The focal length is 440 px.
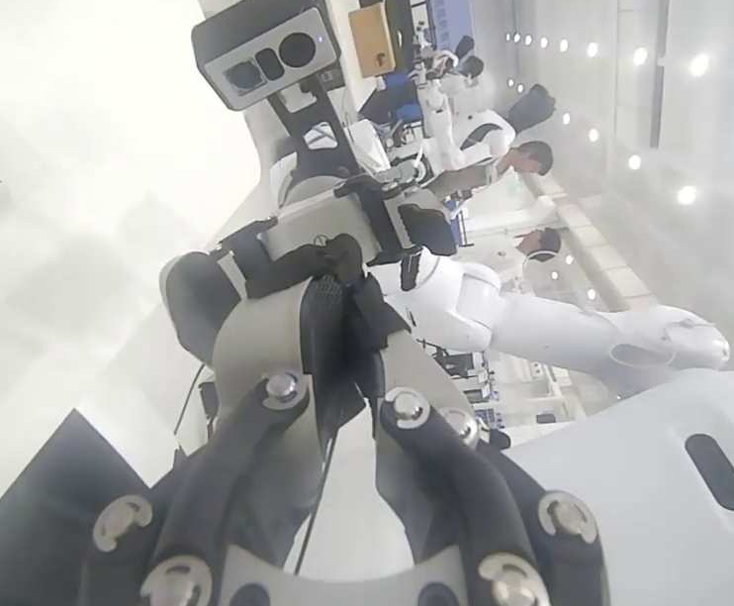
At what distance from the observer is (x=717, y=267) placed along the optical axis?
15.265 ft

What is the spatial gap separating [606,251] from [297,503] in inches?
250.47

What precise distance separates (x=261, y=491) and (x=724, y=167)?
18.766ft

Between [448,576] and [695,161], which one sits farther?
[695,161]

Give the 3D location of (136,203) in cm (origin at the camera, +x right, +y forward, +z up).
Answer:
(-23.4, 43.5, 10.1)

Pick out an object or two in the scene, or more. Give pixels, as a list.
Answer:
- thin black zip tie (311,525)

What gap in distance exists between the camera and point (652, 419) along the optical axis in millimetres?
446

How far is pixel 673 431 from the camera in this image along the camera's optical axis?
1.394 feet

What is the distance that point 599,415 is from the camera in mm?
499

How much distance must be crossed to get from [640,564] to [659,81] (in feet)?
19.935

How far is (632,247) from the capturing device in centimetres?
561.0

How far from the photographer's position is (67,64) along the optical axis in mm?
377

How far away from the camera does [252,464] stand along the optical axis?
3.14 inches

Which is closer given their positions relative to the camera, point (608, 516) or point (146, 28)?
point (608, 516)

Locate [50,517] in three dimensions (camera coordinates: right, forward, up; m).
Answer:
(-0.438, 0.605, -0.295)

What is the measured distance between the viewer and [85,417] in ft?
2.231

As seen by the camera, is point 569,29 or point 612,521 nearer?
point 612,521

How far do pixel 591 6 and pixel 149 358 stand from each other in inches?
268.29
